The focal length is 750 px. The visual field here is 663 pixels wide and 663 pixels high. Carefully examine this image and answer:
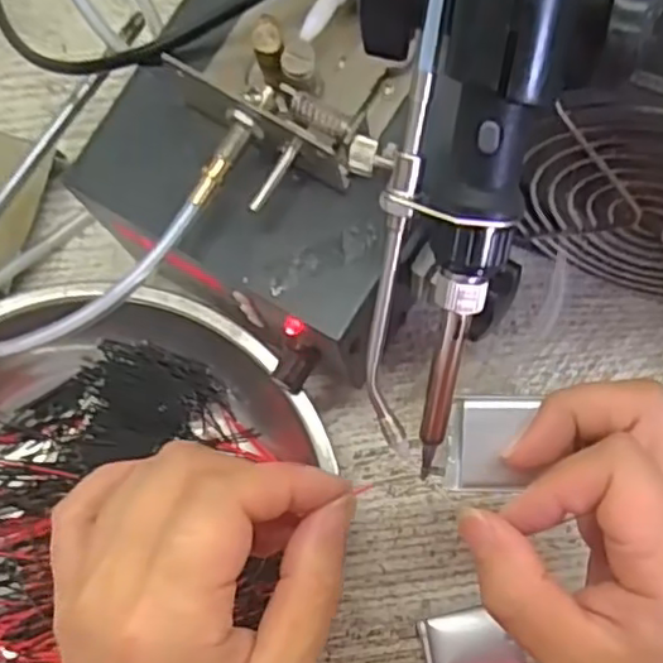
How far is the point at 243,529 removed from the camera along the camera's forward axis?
19.5 centimetres

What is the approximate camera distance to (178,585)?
0.183 metres

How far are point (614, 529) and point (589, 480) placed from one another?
0.050ft

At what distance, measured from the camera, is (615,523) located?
0.190 metres

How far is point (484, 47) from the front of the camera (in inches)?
6.66

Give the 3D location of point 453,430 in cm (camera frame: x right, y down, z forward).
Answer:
(3.9, 3.1, 22.8)

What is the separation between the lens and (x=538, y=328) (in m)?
0.323

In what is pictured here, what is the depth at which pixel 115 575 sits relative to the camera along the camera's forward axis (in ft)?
0.634

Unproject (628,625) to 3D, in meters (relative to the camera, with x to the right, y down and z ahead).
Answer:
(0.084, 0.082, 0.190)

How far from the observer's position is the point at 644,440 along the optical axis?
205 mm

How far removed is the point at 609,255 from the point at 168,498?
19.8 centimetres

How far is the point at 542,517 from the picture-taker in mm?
204

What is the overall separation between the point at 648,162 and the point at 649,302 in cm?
9.5

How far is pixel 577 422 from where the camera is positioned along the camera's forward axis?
210mm

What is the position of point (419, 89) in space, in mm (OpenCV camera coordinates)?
(21, -51, 183)
